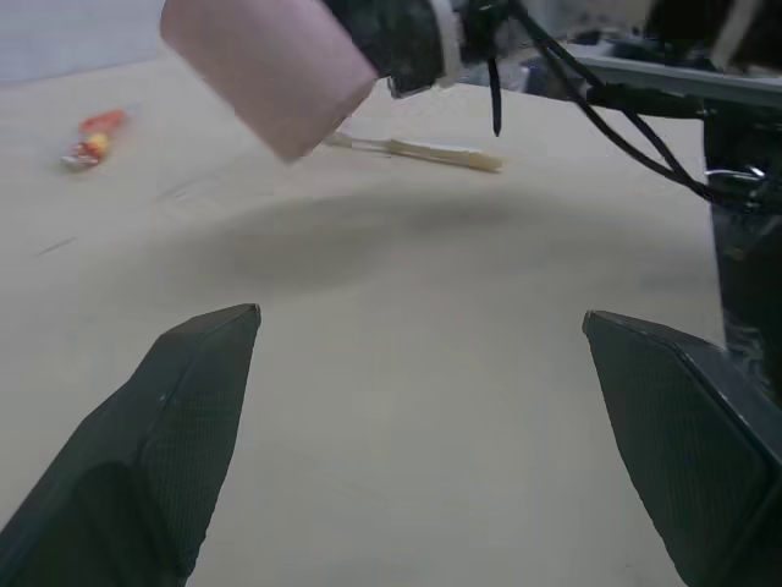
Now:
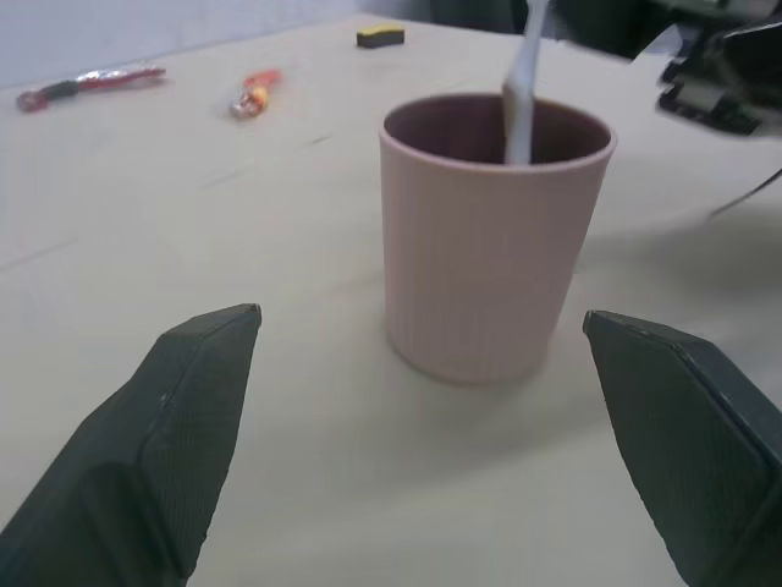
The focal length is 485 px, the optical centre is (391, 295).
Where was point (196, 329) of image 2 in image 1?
on the gripper
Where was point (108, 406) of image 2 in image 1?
on the gripper
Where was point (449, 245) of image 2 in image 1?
moved
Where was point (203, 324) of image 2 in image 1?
on the gripper
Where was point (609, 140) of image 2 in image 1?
moved
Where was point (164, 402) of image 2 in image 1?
on the gripper
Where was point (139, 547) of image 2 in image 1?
on the gripper
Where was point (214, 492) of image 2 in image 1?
on the gripper
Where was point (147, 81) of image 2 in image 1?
out of view
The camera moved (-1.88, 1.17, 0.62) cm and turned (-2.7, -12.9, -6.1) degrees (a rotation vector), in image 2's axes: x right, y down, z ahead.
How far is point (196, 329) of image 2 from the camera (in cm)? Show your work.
In image 1: it moves with the camera, so can't triangulate
Depth by eye: about 7.7 cm
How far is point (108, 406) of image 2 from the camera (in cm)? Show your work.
In image 1: it moves with the camera, so can't triangulate
Depth by eye: about 6.2 cm
